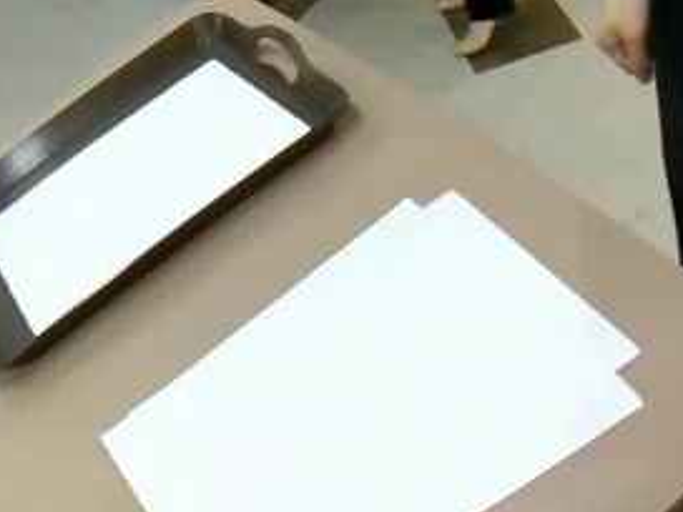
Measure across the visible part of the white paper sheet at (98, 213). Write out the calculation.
Actual span: about 29.8 cm
Edge pixels: (8, 282), (261, 91)
Apparent span = sqrt((261 - 8)^2 + (282 - 91)^2) = 317 px
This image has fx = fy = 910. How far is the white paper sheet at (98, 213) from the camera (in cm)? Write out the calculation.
Distance from the camera = focal length * actual span / apparent span = 910 * 29.8 / 317 = 85.5 cm
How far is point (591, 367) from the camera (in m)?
0.538
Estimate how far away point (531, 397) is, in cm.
54.5
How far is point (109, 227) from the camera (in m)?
0.803
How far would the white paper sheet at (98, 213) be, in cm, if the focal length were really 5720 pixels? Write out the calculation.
Distance from the camera = focal length * actual span / apparent span = 5720 * 29.8 / 317 = 537.7 cm
